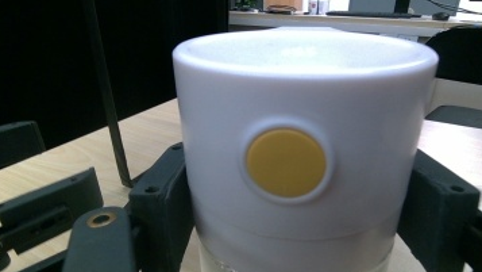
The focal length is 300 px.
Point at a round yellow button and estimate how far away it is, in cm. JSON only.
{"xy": [285, 160], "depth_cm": 5.8}
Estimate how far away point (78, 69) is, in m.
1.212
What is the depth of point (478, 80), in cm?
82.3
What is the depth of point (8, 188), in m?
0.322
